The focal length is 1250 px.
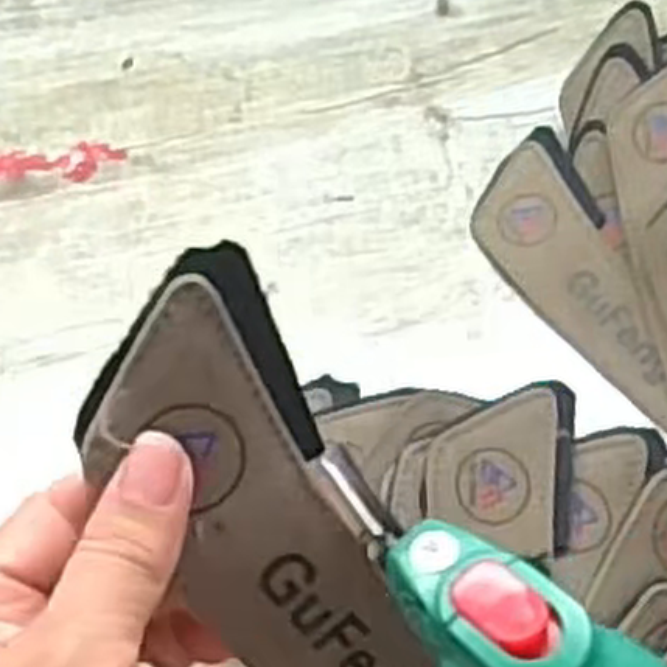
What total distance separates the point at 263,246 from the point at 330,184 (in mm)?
47

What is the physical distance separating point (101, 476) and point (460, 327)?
0.842 feet

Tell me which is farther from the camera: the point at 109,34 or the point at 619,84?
the point at 109,34

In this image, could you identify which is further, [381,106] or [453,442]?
[381,106]

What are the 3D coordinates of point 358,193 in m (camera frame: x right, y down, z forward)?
(0.011, -0.063, 0.556)

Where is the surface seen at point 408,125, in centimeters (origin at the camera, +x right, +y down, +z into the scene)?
(3.5, -9.8, 58.0)

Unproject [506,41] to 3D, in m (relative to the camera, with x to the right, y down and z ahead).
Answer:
(0.086, -0.146, 0.614)

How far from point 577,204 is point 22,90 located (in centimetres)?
26.9

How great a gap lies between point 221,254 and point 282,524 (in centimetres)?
6.4

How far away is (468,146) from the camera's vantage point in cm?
57.0

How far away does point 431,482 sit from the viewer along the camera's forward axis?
41.4 centimetres

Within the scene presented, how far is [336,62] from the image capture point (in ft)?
1.993

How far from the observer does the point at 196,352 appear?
0.916 ft

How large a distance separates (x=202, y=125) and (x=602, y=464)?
260 millimetres

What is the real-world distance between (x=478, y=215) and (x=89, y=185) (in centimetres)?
17.4

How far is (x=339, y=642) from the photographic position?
0.986 feet

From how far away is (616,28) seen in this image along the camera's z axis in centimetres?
55.3

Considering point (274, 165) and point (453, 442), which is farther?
point (274, 165)

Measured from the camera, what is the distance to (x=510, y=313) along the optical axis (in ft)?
1.682

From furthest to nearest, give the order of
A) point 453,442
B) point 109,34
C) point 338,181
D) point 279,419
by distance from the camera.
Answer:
point 109,34 > point 338,181 > point 453,442 > point 279,419

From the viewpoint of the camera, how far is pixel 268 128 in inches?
22.86

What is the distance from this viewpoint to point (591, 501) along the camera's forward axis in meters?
0.424

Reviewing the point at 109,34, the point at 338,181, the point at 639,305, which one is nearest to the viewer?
the point at 639,305
